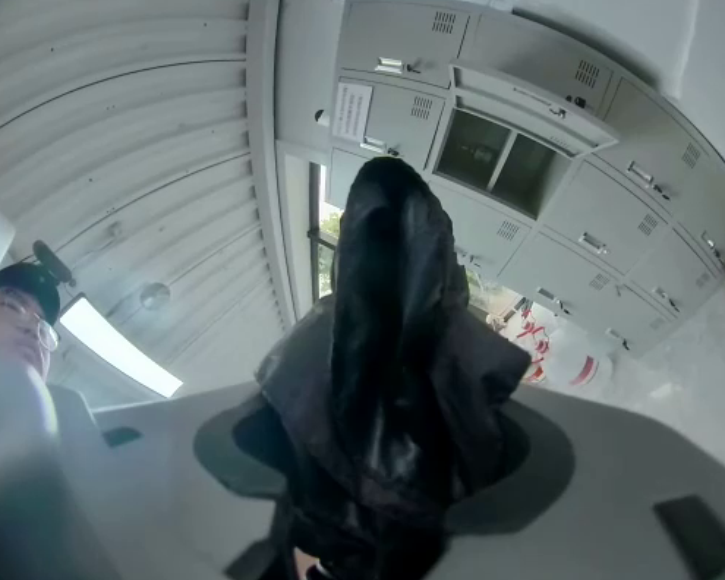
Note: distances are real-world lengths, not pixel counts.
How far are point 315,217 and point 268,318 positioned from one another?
1696 mm

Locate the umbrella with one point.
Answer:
(388, 333)

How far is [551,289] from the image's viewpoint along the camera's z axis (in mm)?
733

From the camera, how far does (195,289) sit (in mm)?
1755

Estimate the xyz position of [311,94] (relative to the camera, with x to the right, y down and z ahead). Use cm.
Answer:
(-35.6, -124.7, 109.8)

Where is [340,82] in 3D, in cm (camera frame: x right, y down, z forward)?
(-9.8, -77.8, 62.8)

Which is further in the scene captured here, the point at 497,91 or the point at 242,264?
the point at 242,264

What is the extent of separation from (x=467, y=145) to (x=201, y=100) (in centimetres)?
168.4

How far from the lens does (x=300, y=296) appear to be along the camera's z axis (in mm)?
3062

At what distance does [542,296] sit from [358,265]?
40.68 inches

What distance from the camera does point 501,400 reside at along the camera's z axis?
0.235 feet

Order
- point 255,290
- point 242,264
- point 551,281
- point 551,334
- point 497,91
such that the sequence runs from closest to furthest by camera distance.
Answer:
point 497,91 < point 551,281 < point 551,334 < point 242,264 < point 255,290

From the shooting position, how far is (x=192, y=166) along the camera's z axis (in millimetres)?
1209

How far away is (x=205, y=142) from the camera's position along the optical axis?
46.79 inches

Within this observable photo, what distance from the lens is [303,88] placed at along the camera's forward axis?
1.089m

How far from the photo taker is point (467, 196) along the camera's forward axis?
0.704 meters

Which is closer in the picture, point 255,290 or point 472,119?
point 472,119

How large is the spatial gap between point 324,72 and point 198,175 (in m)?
1.125
